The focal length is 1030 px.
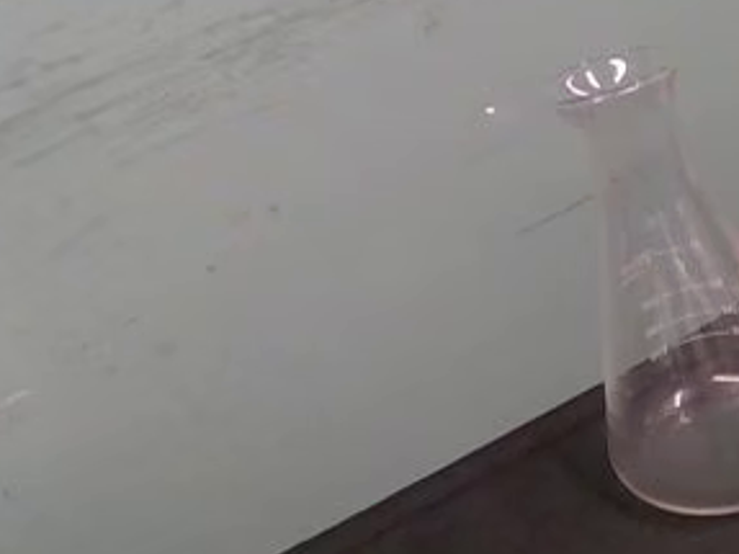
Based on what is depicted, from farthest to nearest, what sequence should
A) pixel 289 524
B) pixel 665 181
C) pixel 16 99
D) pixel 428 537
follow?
1. pixel 289 524
2. pixel 16 99
3. pixel 428 537
4. pixel 665 181

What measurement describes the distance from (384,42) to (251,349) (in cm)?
20.0

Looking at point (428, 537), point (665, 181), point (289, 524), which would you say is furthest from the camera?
point (289, 524)

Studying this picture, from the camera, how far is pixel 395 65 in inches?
23.66

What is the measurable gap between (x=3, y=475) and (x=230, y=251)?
0.623ft

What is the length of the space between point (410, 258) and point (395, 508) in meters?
0.238

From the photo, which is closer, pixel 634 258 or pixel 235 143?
pixel 634 258

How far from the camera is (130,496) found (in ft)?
2.110

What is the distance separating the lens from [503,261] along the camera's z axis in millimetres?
649

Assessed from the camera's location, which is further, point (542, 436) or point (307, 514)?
point (307, 514)

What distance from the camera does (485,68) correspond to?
61.2 cm

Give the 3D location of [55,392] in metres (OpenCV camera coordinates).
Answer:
(-0.183, 0.068, 0.616)

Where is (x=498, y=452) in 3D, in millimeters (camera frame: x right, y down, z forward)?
(54, 73, 425)

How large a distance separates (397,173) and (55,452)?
0.264m

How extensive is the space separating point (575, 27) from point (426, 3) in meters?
0.094

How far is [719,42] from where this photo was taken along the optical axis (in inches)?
25.00

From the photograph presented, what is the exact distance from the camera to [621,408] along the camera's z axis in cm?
34.0

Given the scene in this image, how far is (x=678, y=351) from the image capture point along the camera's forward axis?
32.1 centimetres

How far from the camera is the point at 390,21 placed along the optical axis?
595mm

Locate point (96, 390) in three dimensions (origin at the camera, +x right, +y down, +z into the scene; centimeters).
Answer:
(-16.0, 6.7, 62.1)

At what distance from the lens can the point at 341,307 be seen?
63.6cm

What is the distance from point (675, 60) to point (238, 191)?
0.283 meters

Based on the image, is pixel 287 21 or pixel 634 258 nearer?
pixel 634 258
